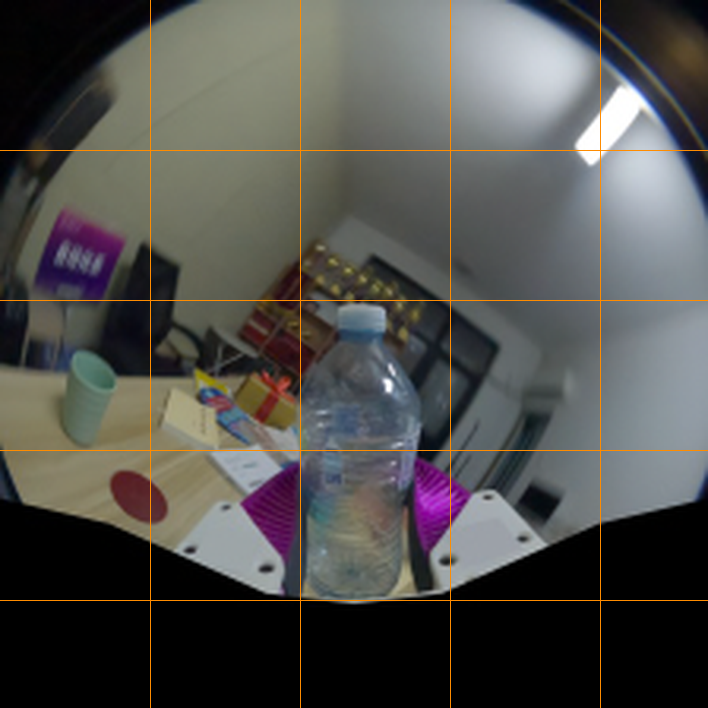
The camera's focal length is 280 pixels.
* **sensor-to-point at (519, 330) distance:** 3.73 meters
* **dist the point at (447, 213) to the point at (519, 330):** 2.25 meters
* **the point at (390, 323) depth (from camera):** 3.47 meters
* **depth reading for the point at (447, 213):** 2.58 meters
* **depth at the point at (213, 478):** 0.43 meters
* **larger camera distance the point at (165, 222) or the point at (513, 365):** The point at (513, 365)
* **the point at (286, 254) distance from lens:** 3.10 meters
